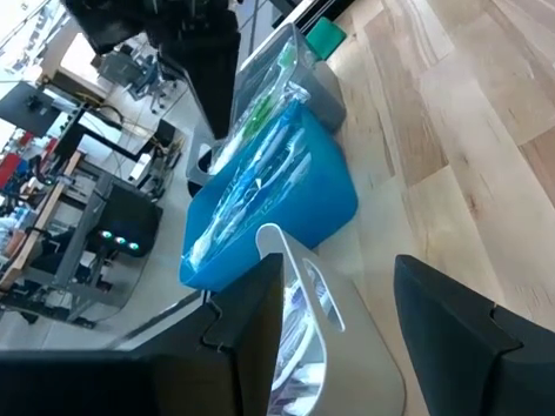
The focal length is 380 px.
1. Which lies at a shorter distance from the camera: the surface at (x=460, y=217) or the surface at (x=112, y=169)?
the surface at (x=460, y=217)
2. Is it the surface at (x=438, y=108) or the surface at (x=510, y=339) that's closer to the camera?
the surface at (x=510, y=339)
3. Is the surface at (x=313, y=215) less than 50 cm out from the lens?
yes
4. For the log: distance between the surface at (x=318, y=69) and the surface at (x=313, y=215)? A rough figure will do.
20 cm
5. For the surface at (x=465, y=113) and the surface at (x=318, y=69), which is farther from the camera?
the surface at (x=318, y=69)
